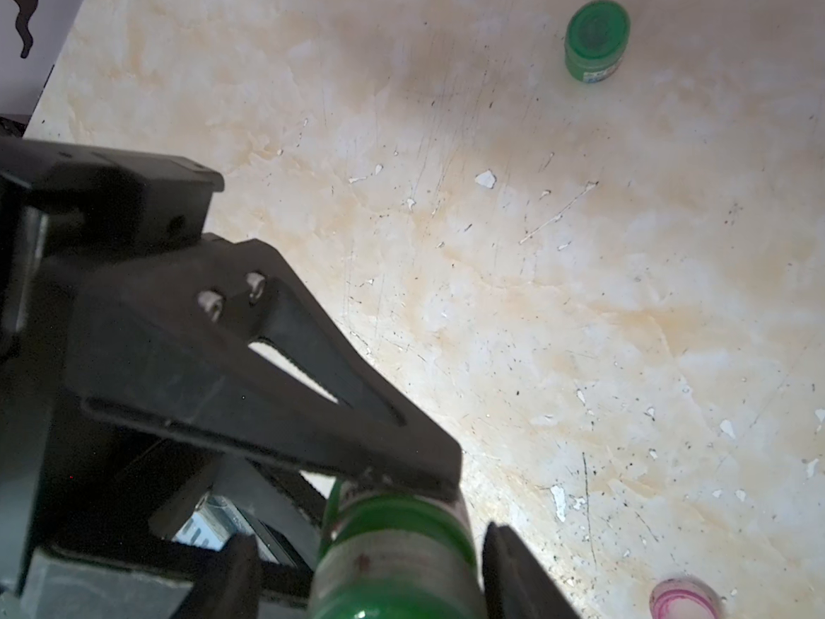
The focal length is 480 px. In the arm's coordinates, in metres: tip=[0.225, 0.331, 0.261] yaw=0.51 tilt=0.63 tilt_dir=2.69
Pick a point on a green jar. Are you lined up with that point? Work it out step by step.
Green jar: at (396, 583)
Spot straight below the gripper: (370, 557)
Gap right in the picture ~ 0.011 m
Gap up in the picture ~ 0.004 m
Picture right, in the arm's axes = (cos(yaw), sin(yaw)) = (cos(0.51), sin(0.51)) = (0.873, 0.488)
Picture up, in the arm's axes = (-sin(yaw), cos(yaw)) = (-0.488, 0.873)
Move = gap right * picture right + gap up * picture up = 0.011 * (0.873, 0.488) + 0.004 * (-0.488, 0.873) = (0.008, 0.009) m
Target = tip + move = (0.225, 0.331) + (0.008, 0.009) = (0.233, 0.340) m
Length of the move = sqrt(0.008**2 + 0.009**2) = 0.012 m
Lined up (within 0.02 m)? 0.012 < 0.02, so yes
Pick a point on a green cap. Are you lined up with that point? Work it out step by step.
Green cap: at (597, 29)
Spot straight below the gripper: (370, 557)
Gap right in the picture ~ 0.053 m
Gap up in the picture ~ 0.195 m
Picture right, in the arm's axes = (cos(yaw), sin(yaw)) = (cos(0.51), sin(0.51)) = (0.873, 0.488)
Picture up, in the arm's axes = (-sin(yaw), cos(yaw)) = (-0.488, 0.873)
Move = gap right * picture right + gap up * picture up = 0.053 * (0.873, 0.488) + 0.195 * (-0.488, 0.873) = (-0.049, 0.196) m
Target = tip + move = (0.225, 0.331) + (-0.049, 0.196) = (0.176, 0.527) m
Length of the move = sqrt((-0.049)**2 + 0.196**2) = 0.202 m
Lined up (within 0.02 m)? 0.202 >= 0.02, so no
